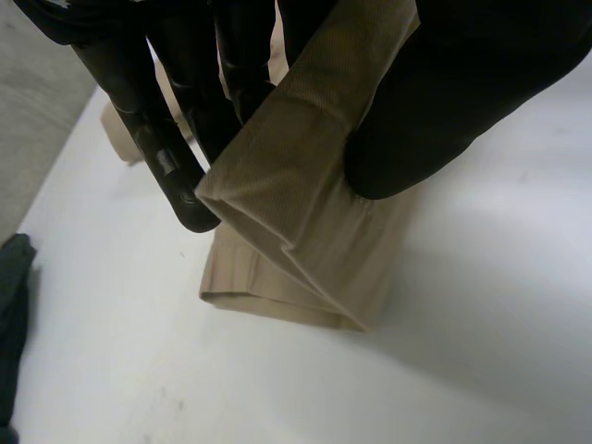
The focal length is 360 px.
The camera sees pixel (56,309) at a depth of 43 cm.
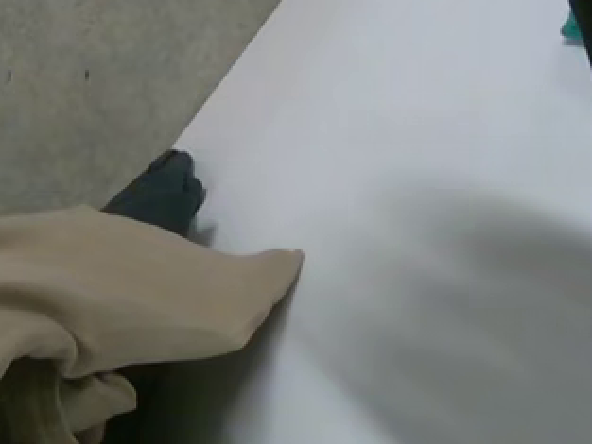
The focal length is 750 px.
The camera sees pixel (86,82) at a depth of 63 cm.
